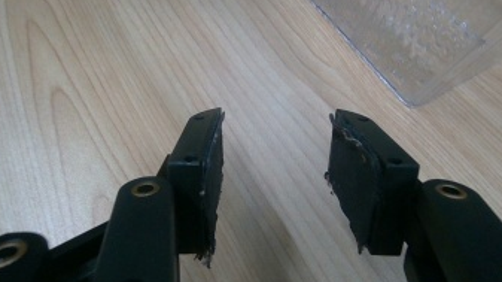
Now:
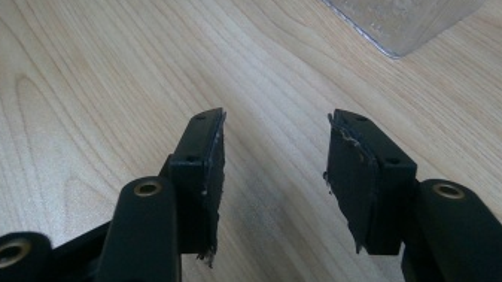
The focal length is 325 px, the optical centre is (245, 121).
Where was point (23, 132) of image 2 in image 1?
[55, 145]
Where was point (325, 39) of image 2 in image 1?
[347, 81]
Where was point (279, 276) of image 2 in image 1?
out of view
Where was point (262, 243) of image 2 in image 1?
[275, 278]
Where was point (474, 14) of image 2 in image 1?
[489, 70]
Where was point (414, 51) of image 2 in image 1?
[430, 102]
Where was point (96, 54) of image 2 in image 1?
[129, 74]
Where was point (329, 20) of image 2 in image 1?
[352, 62]
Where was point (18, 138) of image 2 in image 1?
[51, 150]
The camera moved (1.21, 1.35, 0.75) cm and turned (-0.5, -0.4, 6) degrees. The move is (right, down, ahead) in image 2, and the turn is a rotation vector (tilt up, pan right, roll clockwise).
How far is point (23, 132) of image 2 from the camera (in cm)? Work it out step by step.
In image 1: (55, 145)
Lens distortion: small
With the camera's turn undone = (55, 145) rotated by (0.5, 0.4, -6) degrees = (62, 162)
Disparity in x = 62 - 23 = 39 px
Pixels from centre = 62 - 245 = -183 px
Depth = (focal length × move right - pixels from centre × move ahead) / disparity = (325 × 1.21 - (-183) × 0.75) / 39 = (393.25 - (-137.25)) / 39 = 530.5 / 39 = 13.6 cm
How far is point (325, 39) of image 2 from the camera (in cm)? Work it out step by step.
In image 1: (347, 81)
Lens distortion: small
With the camera's turn undone = (347, 81) rotated by (0.5, 0.4, -6) degrees = (345, 67)
Disparity in y = 67 - 39 = 28 px
Pixels from centre = 67 - 121 = -54 px
Depth = (focal length × move down - pixels from centre × move ahead) / disparity = (325 × 1.35 - (-54) × 0.75) / 28 = (438.75 - (-40.5)) / 28 = 479.25 / 28 = 17.1 cm
